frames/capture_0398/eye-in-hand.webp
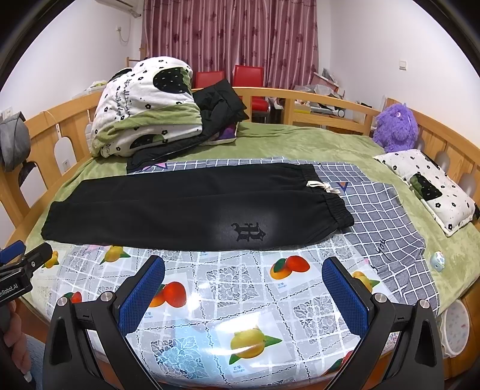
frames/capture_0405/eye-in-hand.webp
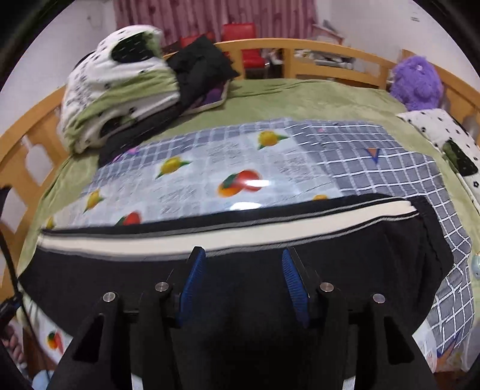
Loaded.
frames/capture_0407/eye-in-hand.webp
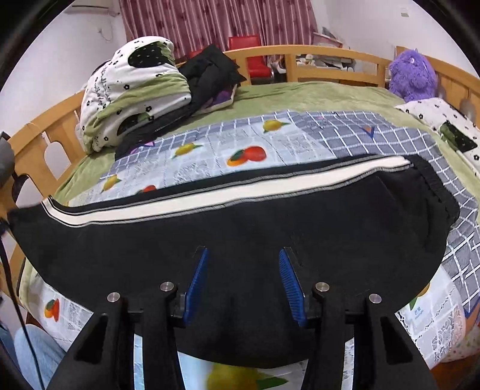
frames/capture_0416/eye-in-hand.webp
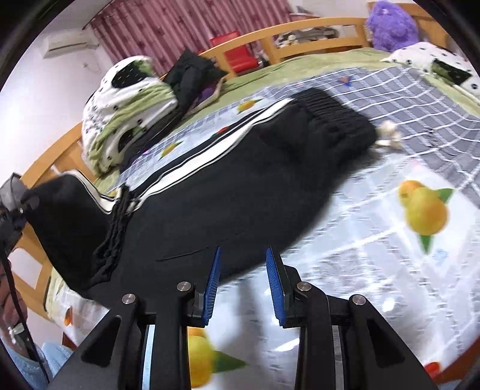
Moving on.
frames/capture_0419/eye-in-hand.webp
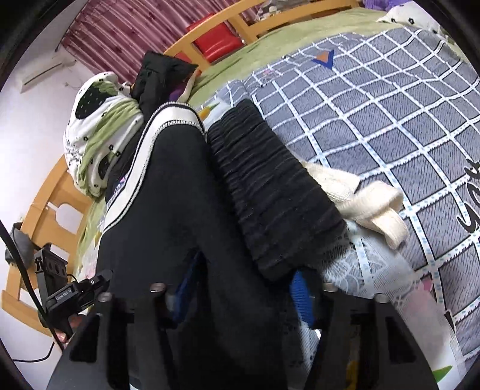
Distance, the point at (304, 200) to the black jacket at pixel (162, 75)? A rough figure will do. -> Approximately 723 millimetres.
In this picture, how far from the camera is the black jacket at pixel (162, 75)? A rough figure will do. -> Approximately 517 millimetres.
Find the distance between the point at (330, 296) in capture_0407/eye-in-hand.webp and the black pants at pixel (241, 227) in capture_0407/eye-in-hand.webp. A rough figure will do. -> Approximately 183 millimetres.
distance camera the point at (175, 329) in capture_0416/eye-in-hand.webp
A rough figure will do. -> Approximately 52 millimetres.
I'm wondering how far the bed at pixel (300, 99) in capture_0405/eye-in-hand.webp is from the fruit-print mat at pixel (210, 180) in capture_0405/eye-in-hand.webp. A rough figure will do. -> Approximately 537 millimetres.
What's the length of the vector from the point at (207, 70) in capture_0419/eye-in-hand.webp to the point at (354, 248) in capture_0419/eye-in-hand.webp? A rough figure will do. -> Approximately 962 millimetres.
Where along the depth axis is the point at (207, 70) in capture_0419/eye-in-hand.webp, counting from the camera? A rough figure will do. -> Approximately 724 millimetres.
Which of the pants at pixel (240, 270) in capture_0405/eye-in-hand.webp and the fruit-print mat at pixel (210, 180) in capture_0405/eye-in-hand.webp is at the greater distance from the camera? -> The fruit-print mat.
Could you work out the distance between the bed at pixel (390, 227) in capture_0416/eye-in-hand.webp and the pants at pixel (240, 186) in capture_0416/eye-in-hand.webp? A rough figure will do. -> Approximately 166 millimetres.
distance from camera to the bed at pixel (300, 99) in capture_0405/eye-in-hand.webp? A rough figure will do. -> Approximately 622 millimetres.
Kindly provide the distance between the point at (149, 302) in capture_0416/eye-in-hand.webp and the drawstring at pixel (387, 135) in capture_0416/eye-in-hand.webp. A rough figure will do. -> Approximately 258 millimetres.
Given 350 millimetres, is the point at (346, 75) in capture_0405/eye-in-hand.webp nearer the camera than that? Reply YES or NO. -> NO.
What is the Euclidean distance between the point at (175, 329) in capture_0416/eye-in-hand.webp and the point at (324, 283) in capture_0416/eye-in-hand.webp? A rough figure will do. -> Approximately 111 millimetres.
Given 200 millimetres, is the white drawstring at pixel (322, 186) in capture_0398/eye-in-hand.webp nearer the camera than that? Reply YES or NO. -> NO.
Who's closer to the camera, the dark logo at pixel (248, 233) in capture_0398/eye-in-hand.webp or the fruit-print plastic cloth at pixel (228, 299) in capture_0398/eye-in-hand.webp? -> The fruit-print plastic cloth.
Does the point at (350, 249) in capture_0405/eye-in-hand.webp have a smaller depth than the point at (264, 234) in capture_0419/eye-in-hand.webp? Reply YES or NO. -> NO.
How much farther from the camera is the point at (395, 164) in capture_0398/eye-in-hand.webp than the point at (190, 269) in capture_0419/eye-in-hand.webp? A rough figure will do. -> 650 millimetres.
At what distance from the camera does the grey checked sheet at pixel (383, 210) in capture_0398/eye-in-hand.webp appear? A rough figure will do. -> Approximately 475 millimetres.
